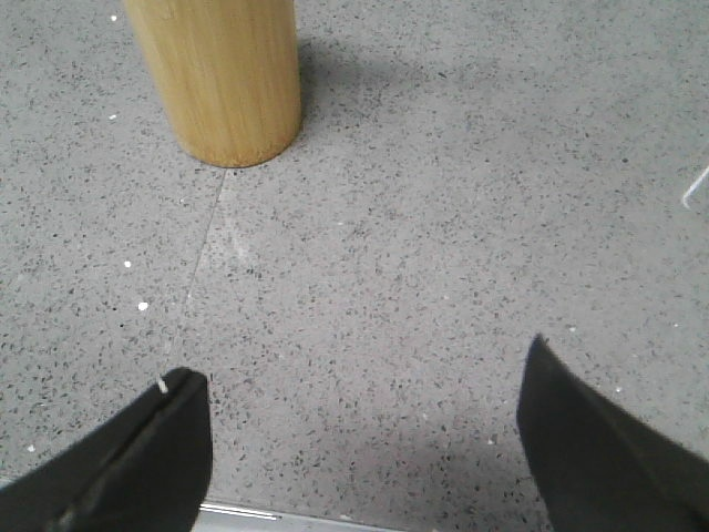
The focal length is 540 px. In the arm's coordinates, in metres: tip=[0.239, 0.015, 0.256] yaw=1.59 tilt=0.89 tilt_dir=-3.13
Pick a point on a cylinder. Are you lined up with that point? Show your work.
Cylinder: pixel (219, 55)
Where the gripper would land if lowered straight down: (366, 493)
Offset right in the picture ≈ -0.063 m
Offset up in the picture ≈ 0.178 m
Picture right, in the arm's axes = (cos(yaw), sin(yaw)) = (cos(1.59), sin(1.59)) = (-0.019, 1.000)
Picture up, in the arm's axes = (-sin(yaw), cos(yaw)) = (-1.000, -0.019)
Move = offset right · picture right + offset up · picture up = -0.063 · (-0.019, 1.000) + 0.178 · (-1.000, -0.019) = (-0.177, -0.066) m
New position = tip + move = (0.239, 0.015) + (-0.177, -0.066) = (0.062, -0.051) m
Distance to move = √((-0.177)² + (-0.066)²) = 0.189 m
Lined up (within 0.02 m)? 0.189 ≥ 0.02, so no
